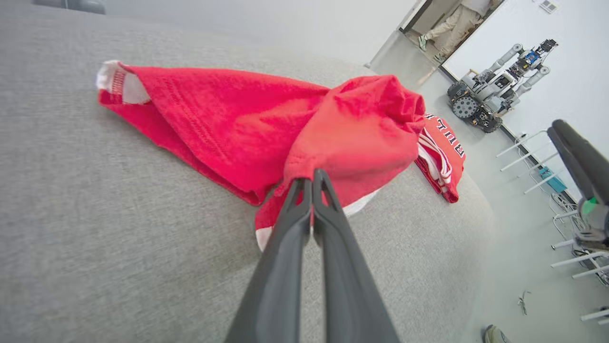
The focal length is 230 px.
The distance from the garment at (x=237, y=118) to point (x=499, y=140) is 366 cm.
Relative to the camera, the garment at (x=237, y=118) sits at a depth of 19 cm.
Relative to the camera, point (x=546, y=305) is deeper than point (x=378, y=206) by 94 cm.
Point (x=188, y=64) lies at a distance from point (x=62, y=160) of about 15 cm.
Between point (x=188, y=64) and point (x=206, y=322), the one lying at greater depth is point (x=188, y=64).
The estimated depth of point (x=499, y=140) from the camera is 285 cm.
